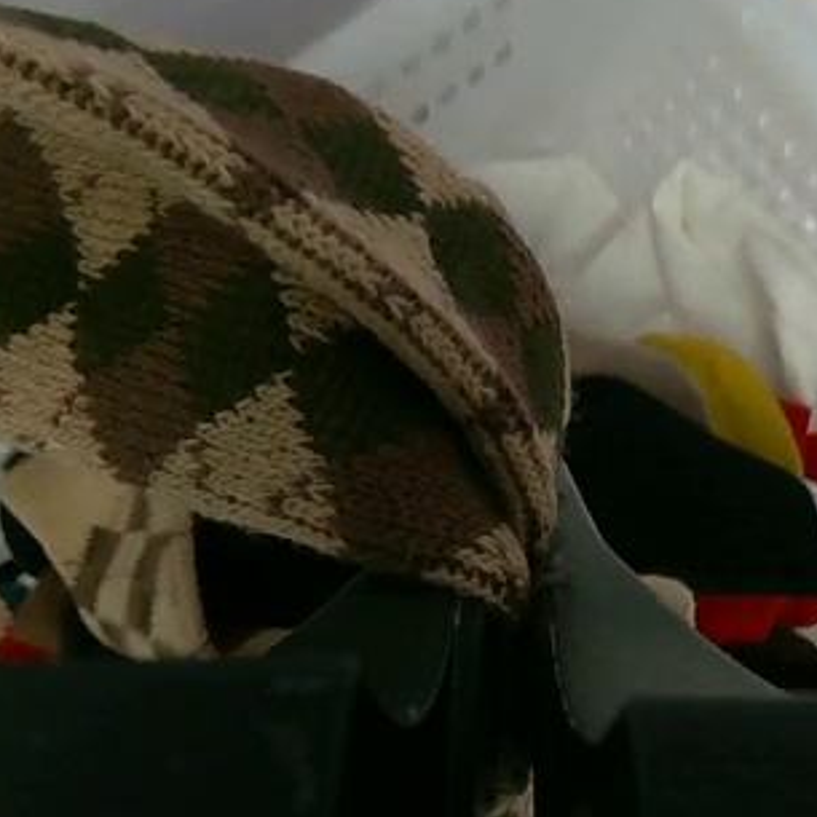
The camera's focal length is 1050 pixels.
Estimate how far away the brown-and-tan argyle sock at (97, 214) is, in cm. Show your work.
Physical size ≈ 3.7 cm
Opposite edges: (27, 442), (149, 48)
Size in pixels = √((149 - 27)² + (442 - 48)²) = 412 px
Distance from the camera = focal length × physical size / size in pixels = 1050 × 3.7 / 412 = 9.4 cm
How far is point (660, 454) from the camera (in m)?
0.27
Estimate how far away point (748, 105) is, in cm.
29.6
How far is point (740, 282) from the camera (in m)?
0.32
